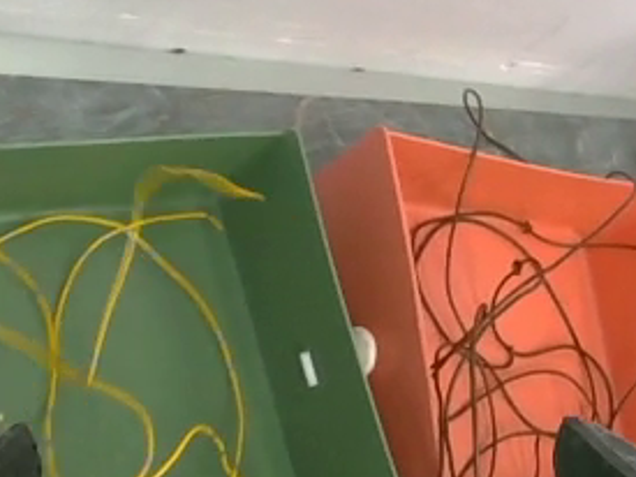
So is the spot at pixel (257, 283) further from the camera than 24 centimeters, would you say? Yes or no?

Yes.

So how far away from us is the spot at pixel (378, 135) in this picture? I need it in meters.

0.391 meters.

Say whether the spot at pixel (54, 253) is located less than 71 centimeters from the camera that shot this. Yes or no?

Yes.

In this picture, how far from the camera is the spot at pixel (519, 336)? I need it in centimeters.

48.3 centimeters.

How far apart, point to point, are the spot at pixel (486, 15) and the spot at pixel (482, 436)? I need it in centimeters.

22.0 centimeters.

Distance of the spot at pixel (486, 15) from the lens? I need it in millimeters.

492 millimeters.

